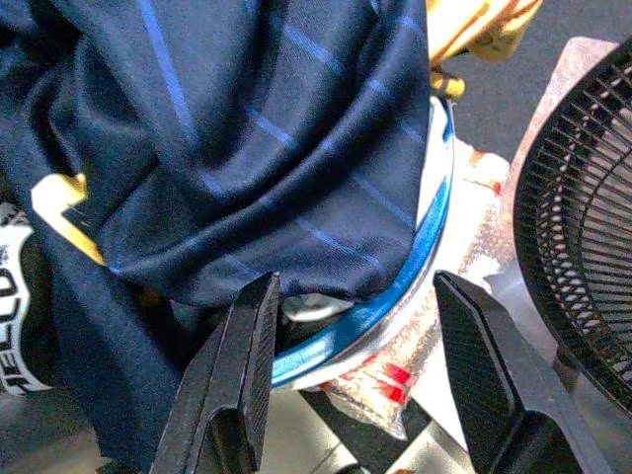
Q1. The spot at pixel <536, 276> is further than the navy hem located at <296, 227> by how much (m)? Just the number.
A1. 0.158

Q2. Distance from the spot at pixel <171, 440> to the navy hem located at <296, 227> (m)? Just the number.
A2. 0.078

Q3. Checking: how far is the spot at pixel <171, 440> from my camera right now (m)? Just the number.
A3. 0.065

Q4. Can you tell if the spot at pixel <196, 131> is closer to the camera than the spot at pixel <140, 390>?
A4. Yes.

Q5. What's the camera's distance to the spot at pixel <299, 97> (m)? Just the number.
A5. 0.110

